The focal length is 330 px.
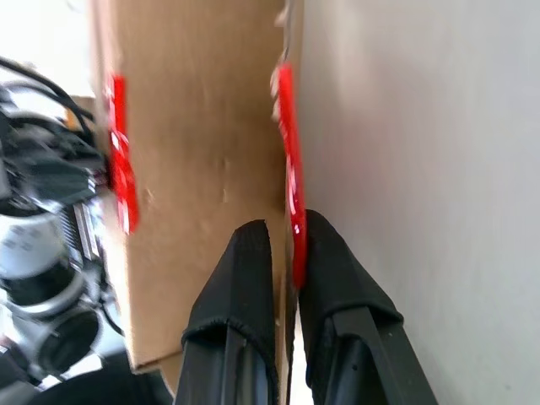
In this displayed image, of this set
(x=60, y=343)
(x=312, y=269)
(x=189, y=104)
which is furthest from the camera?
(x=60, y=343)

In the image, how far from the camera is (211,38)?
11.8 cm

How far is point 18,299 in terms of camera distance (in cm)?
30.6

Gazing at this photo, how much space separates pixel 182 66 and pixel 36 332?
1.076 feet

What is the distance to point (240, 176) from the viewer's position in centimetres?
13.1

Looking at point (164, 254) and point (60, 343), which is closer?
point (164, 254)

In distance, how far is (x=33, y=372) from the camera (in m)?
0.30

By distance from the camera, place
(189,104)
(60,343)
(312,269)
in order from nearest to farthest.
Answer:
(312,269) → (189,104) → (60,343)

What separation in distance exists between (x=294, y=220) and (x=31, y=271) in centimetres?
31.9

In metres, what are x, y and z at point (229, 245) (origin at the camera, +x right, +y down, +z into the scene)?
(-0.008, 0.010, 0.075)

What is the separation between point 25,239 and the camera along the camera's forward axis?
0.28m

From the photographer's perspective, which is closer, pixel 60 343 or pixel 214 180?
pixel 214 180

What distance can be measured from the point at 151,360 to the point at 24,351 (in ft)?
0.81

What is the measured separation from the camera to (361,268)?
2.68 inches

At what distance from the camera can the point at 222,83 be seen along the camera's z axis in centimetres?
12.2

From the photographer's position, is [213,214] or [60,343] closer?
[213,214]

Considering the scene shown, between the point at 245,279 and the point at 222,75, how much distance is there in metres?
0.08

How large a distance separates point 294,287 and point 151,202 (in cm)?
7.0

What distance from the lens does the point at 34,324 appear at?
31.6 cm

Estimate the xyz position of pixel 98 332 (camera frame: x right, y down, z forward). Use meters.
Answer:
(-0.180, 0.143, 0.355)

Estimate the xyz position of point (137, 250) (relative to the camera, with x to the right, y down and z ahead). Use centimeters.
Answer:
(-4.8, 1.9, 12.5)

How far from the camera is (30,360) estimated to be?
0.31m
